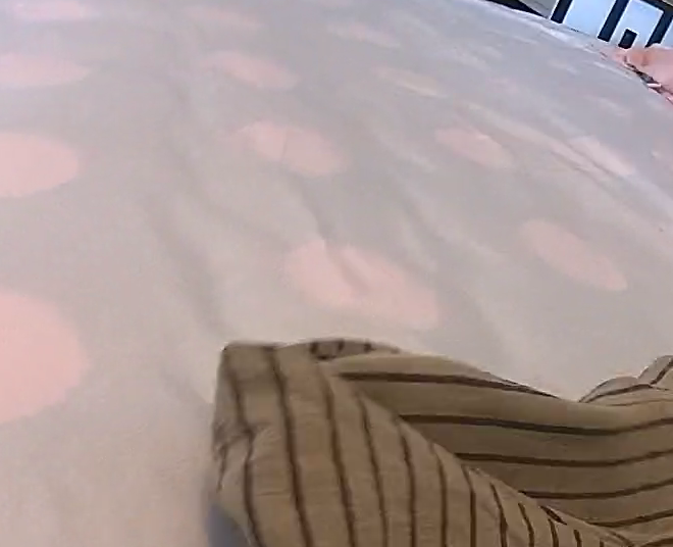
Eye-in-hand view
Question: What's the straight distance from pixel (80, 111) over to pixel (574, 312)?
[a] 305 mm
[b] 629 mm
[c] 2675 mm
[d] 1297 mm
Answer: [a] 305 mm

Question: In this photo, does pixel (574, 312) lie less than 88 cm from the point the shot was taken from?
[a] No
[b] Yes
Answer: [b] Yes

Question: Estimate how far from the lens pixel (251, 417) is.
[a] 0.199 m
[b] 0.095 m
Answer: [a] 0.199 m

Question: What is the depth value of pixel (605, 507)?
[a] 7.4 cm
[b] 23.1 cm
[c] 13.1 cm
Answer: [b] 23.1 cm

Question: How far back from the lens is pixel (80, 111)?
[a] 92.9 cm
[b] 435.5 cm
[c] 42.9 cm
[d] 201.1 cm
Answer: [c] 42.9 cm

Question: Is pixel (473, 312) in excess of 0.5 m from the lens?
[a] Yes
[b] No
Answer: [b] No

